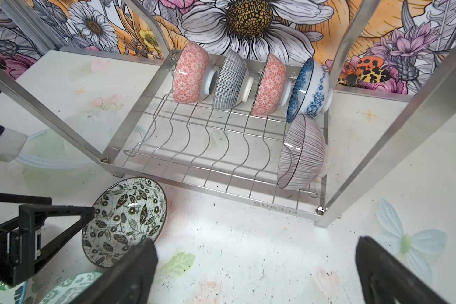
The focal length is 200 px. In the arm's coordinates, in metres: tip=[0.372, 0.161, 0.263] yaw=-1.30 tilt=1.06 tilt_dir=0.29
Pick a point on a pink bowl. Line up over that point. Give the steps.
Pink bowl: pixel (275, 87)
Spot straight below the gripper: (260, 269)
Gap right in the image ≈ 0.030 m
Gap up in the image ≈ 0.239 m
Image right, in the arm's axes = (cos(yaw), sin(yaw)) = (cos(-1.30), sin(-1.30)) = (0.267, -0.964)
Image up, in the arm's axes = (-sin(yaw), cos(yaw)) = (0.964, 0.267)
Move = gap right × image right + gap up × image up = 0.030 × (0.267, -0.964) + 0.239 × (0.964, 0.267) = (0.238, 0.035) m
Goal = tip + move = (0.372, 0.161) + (0.238, 0.035) = (0.610, 0.196) m
Distance to move = √(0.238² + 0.035²) = 0.241 m
Lined up before the move (within 0.02 m)? 0.241 ≥ 0.02, so no
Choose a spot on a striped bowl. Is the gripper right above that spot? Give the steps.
Striped bowl: pixel (301, 162)
Spot straight below the gripper: (260, 269)
Gap right in the image ≈ 0.056 m
Gap up in the image ≈ 0.105 m
Image right, in the arm's axes = (cos(yaw), sin(yaw)) = (cos(-1.30), sin(-1.30)) = (0.267, -0.964)
Image up, in the arm's axes = (-sin(yaw), cos(yaw)) = (0.964, 0.267)
Move = gap right × image right + gap up × image up = 0.056 × (0.267, -0.964) + 0.105 × (0.964, 0.267) = (0.116, -0.026) m
Goal = tip + move = (0.372, 0.161) + (0.116, -0.026) = (0.488, 0.135) m
Distance to move = √(0.116² + (-0.026)²) = 0.119 m
Lined up (within 0.02 m)? 0.119 ≥ 0.02, so no
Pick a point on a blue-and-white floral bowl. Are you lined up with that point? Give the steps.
Blue-and-white floral bowl: pixel (311, 97)
Spot straight below the gripper: (260, 269)
Gap right in the image ≈ 0.087 m
Gap up in the image ≈ 0.213 m
Image right, in the arm's axes = (cos(yaw), sin(yaw)) = (cos(-1.30), sin(-1.30)) = (0.267, -0.964)
Image up, in the arm's axes = (-sin(yaw), cos(yaw)) = (0.964, 0.267)
Move = gap right × image right + gap up × image up = 0.087 × (0.267, -0.964) + 0.213 × (0.964, 0.267) = (0.229, -0.027) m
Goal = tip + move = (0.372, 0.161) + (0.229, -0.027) = (0.601, 0.134) m
Distance to move = √(0.229² + (-0.027)²) = 0.231 m
Lined up (within 0.02 m)? 0.231 ≥ 0.02, so no
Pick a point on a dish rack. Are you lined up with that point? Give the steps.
Dish rack: pixel (210, 150)
Spot straight below the gripper: (260, 269)
Gap right in the image ≈ -0.099 m
Gap up in the image ≈ 0.192 m
Image right, in the arm's axes = (cos(yaw), sin(yaw)) = (cos(-1.30), sin(-1.30)) = (0.267, -0.964)
Image up, in the arm's axes = (-sin(yaw), cos(yaw)) = (0.964, 0.267)
Move = gap right × image right + gap up × image up = -0.099 × (0.267, -0.964) + 0.192 × (0.964, 0.267) = (0.159, 0.147) m
Goal = tip + move = (0.372, 0.161) + (0.159, 0.147) = (0.531, 0.308) m
Distance to move = √(0.159² + 0.147²) = 0.217 m
Lined up (within 0.02 m)? 0.217 ≥ 0.02, so no
